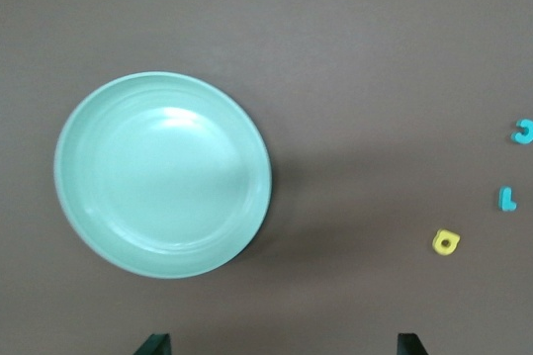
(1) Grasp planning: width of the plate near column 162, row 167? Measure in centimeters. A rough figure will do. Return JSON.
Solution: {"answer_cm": 20}
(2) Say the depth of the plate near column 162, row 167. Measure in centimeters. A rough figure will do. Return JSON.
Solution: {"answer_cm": 38}
